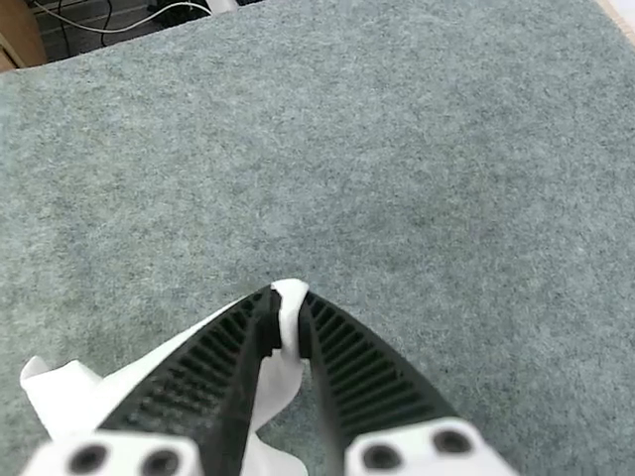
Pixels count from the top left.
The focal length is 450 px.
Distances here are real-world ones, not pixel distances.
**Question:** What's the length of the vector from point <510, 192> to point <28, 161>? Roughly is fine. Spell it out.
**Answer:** Two hundred seventy-four millimetres

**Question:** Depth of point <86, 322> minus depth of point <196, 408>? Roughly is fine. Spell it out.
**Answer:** One hundred thirty-nine millimetres

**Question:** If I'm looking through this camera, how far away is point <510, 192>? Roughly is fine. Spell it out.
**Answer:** Two hundred sixty-one millimetres

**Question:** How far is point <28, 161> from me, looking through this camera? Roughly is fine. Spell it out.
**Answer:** Two hundred fifty-four millimetres

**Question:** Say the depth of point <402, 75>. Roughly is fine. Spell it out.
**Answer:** Two hundred eighty-eight millimetres

